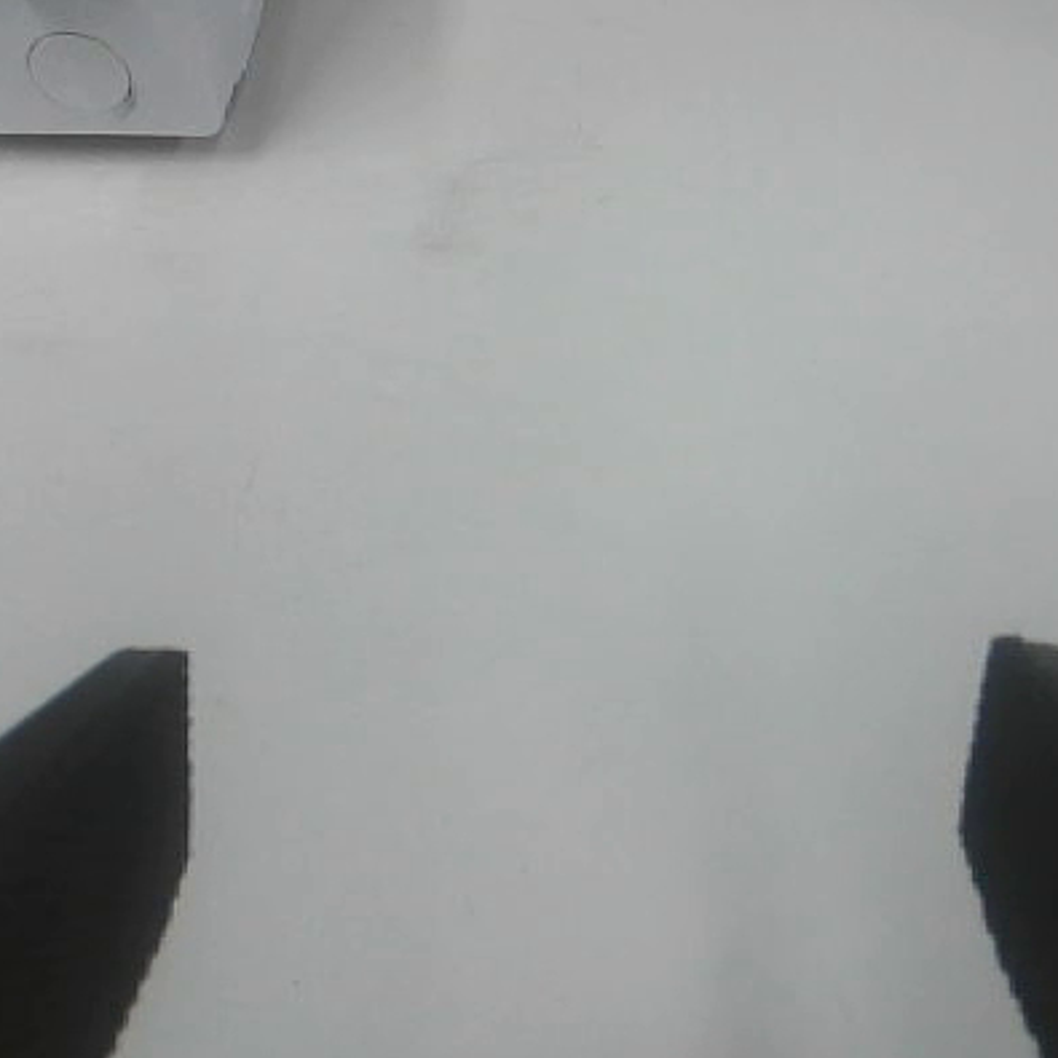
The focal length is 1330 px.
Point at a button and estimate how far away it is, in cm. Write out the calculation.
Location: (79, 70)
Opposite edges: (30, 72), (127, 72)
Apparent size = 127 - 30 = 97 px
True size ≈ 3.4 cm
Distance from the camera = focal length * true size / apparent size = 1330 * 3.4 / 97 = 46.6 cm
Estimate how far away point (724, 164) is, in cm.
52.7
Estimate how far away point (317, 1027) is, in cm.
32.1
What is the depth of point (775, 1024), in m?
0.321
